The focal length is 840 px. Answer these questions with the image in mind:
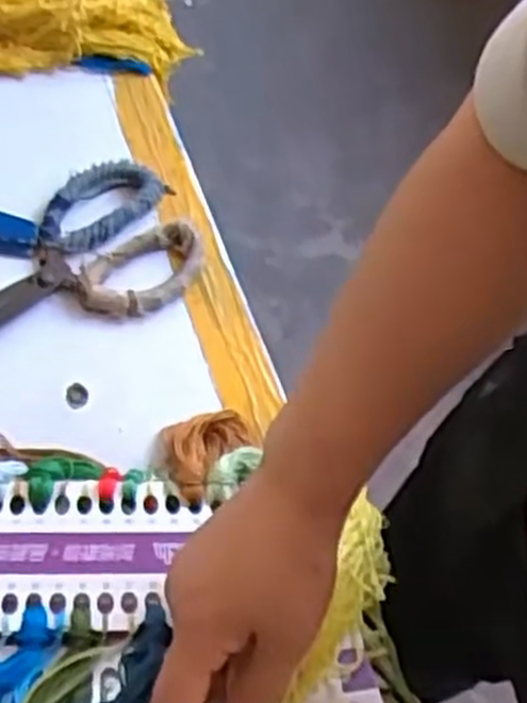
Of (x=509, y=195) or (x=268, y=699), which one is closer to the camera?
(x=509, y=195)

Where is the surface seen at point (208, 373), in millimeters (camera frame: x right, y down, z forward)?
(-39, 14, 583)

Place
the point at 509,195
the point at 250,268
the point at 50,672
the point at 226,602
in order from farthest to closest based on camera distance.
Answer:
the point at 250,268
the point at 50,672
the point at 226,602
the point at 509,195

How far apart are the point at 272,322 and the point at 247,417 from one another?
761 mm

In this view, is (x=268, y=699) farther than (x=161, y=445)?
No

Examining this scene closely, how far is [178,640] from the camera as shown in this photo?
0.423 meters

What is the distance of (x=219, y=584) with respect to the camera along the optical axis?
421mm

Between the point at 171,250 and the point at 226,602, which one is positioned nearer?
the point at 226,602

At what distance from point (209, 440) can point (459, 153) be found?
0.869 ft

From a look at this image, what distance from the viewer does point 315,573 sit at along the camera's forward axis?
0.423m

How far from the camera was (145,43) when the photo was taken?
2.183 ft

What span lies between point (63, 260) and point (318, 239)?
87.9 centimetres

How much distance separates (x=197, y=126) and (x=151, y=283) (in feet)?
2.939

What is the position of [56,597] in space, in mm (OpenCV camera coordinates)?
(-119, 139, 489)

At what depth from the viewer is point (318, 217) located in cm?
144.2

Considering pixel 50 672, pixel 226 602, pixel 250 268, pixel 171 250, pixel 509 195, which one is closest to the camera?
pixel 509 195

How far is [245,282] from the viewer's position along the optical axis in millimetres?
1337

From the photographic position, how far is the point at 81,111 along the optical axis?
2.149 feet

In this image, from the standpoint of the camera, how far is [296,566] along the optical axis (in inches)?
16.62

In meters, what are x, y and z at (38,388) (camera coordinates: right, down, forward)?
(-0.150, 0.025, 0.550)

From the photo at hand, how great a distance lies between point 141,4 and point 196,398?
1.123ft

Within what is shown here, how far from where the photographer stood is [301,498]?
0.420 metres

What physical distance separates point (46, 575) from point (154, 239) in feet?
0.798
